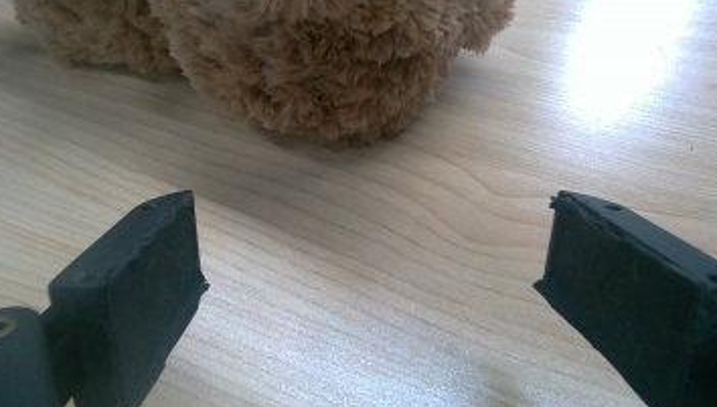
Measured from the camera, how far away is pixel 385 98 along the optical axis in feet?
0.524

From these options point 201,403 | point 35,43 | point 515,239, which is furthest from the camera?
point 35,43

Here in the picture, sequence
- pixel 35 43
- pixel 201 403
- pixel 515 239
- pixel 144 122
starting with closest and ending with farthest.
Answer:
pixel 201 403 < pixel 515 239 < pixel 144 122 < pixel 35 43

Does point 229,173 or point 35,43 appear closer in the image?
point 229,173

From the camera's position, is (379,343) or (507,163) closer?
(379,343)

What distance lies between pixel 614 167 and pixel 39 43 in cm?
32.4

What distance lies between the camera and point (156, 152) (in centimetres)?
18.6

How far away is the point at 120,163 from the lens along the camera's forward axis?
183mm

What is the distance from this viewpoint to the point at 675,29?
0.248m

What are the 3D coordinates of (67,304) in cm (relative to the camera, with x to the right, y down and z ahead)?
(-4.1, 1.4, 5.9)

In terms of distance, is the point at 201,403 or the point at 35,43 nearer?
the point at 201,403

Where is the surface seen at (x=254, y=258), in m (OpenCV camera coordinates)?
(-0.036, 0.018, 0.149)

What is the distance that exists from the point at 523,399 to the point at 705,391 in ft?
0.178

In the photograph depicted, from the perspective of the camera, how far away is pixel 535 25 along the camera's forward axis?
25.7 cm

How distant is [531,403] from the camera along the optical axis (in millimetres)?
117

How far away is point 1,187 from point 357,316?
0.159 metres

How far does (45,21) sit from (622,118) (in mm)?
273

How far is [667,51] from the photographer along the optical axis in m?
0.233

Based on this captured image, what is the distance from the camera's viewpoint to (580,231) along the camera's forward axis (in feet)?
0.285

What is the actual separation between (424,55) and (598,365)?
0.109 metres

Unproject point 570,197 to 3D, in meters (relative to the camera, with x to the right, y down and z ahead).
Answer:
(0.042, -0.001, 0.091)

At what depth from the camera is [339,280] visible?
14.2 cm

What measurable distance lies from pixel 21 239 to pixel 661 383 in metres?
0.191
